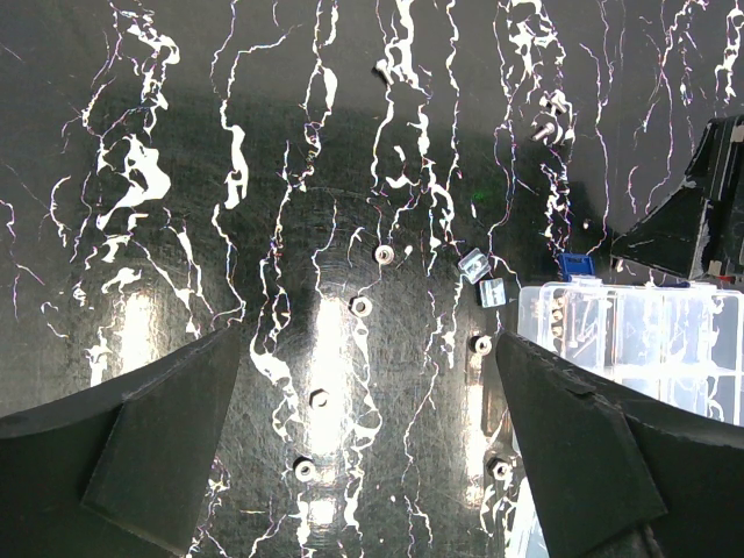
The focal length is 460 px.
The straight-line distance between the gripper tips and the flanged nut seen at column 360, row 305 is 16.1 cm.
